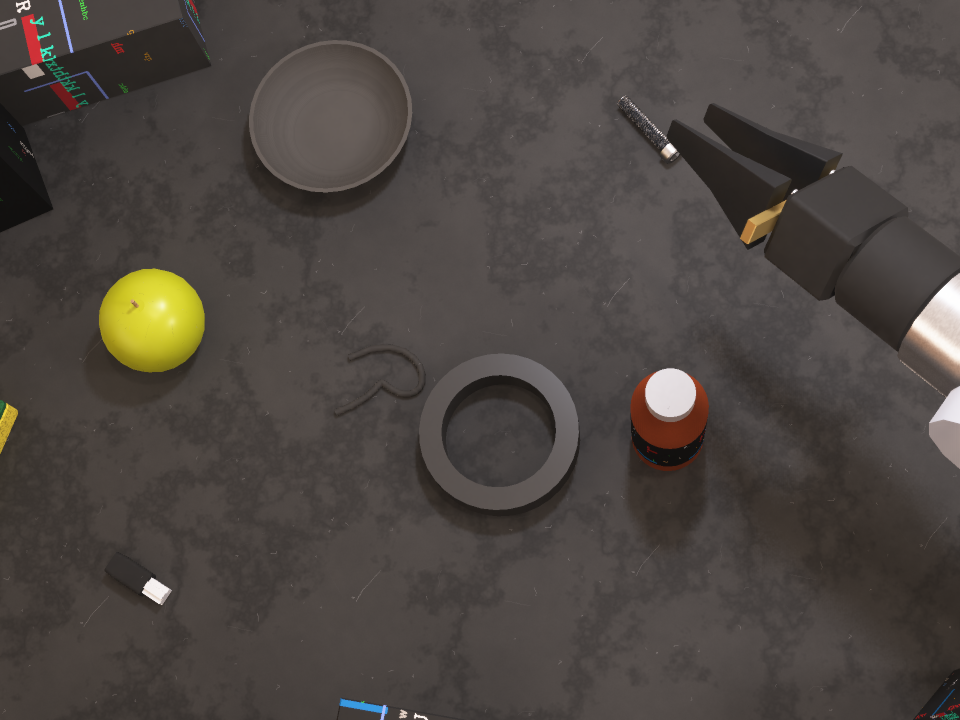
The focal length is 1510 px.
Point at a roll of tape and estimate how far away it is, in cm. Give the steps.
Position in the image: (479, 379)
Opposite edges: (499, 354), (499, 515)
Size in the image = 515 - 354 = 161 px
Physical size: about 10.8 cm
Depth = focal length * physical size / size in the image = 1510 * 10.8 / 161 = 101.3 cm
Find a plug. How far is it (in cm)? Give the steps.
Position in the image: (136, 578)
Opposite edges: (110, 560), (166, 597)
Size in the image = sqrt((166 - 110)^2 + (597 - 560)^2) = 67 px
Physical size: about 4.7 cm
Depth = focal length * physical size / size in the image = 1510 * 4.7 / 67 = 105.9 cm
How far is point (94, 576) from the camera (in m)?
1.026
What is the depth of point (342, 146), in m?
1.090
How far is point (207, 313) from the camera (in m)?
1.070
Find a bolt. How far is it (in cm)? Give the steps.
Position in the image: (649, 130)
Opposite edges: (622, 97), (674, 160)
Size in the image = sqrt((674 - 622)^2 + (160 - 97)^2) = 82 px
Physical size: about 6.0 cm
Depth = focal length * physical size / size in the image = 1510 * 6.0 / 82 = 110.5 cm
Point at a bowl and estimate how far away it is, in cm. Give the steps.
Position in the image: (330, 116)
Opposite edges: (249, 116), (411, 116)
Size in the image = 411 - 249 = 162 px
Physical size: about 11.6 cm
Depth = focal length * physical size / size in the image = 1510 * 11.6 / 162 = 108.1 cm
